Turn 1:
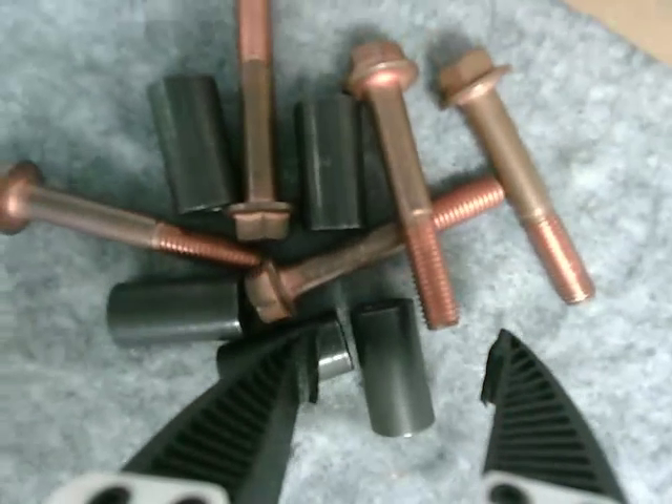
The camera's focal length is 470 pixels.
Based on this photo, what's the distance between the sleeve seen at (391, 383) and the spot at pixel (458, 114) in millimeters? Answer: Roughly 75 mm.
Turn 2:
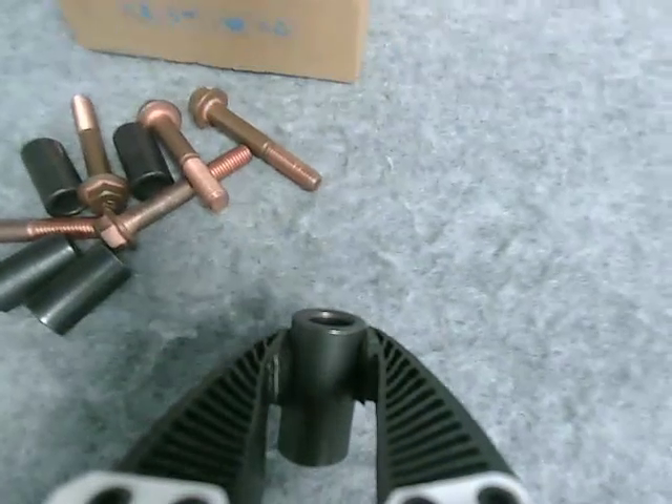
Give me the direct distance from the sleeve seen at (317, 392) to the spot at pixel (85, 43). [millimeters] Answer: My estimate is 236 mm.
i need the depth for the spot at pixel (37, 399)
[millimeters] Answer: Somewhere near 166 mm.
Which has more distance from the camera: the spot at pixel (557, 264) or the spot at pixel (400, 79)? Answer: I'd go with the spot at pixel (400, 79).
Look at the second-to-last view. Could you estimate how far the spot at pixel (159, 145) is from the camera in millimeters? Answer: It's 120 mm away.
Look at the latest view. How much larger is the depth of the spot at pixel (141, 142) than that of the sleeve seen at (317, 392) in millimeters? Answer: 90 mm farther.
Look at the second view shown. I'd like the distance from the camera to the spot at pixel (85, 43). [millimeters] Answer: 251 mm from the camera.
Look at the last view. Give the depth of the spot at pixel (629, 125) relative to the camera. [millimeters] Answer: About 240 mm from the camera.
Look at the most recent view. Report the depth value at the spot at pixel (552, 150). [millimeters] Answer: Roughly 230 mm.
